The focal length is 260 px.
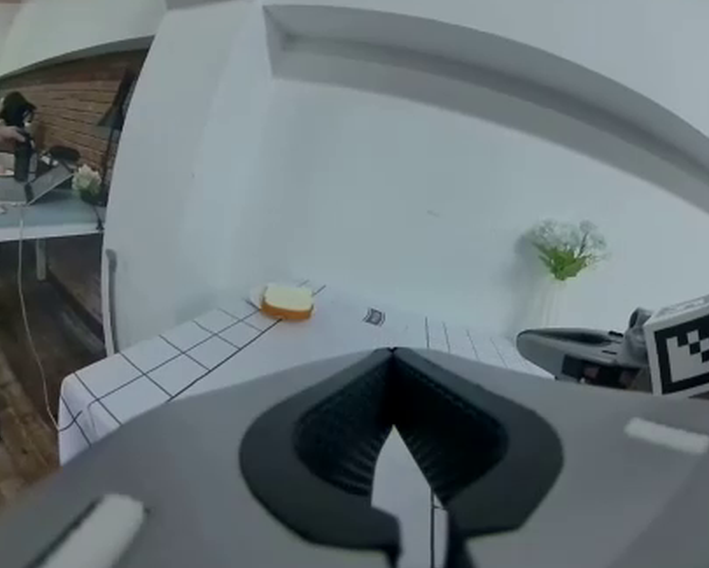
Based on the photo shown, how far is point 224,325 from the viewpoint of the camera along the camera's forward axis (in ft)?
1.528

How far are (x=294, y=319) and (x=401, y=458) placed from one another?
0.340 m

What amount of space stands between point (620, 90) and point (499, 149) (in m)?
0.379

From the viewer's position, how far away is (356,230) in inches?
28.72

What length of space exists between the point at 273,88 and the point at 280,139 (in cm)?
17.6

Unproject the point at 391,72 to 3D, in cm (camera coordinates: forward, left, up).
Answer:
(58.8, -8.7, 58.9)

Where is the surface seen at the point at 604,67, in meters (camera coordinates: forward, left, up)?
(0.321, -0.596, 0.496)

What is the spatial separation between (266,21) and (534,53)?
2.435ft

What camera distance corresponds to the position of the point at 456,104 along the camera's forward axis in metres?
0.573

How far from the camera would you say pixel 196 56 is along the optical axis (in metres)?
0.525

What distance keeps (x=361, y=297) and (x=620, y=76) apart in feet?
3.060

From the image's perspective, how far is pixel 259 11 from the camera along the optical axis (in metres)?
0.480

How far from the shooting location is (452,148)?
2.001 ft

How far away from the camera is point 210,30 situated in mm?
497

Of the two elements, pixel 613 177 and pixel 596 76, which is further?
pixel 613 177

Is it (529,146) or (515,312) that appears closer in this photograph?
(529,146)

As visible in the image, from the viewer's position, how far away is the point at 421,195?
66.4 cm

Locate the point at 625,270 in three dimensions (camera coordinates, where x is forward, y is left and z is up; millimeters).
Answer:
(573, -829, -6)

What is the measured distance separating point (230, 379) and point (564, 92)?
3.295 ft

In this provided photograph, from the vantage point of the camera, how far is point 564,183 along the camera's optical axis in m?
0.559

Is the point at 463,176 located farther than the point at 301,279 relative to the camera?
No
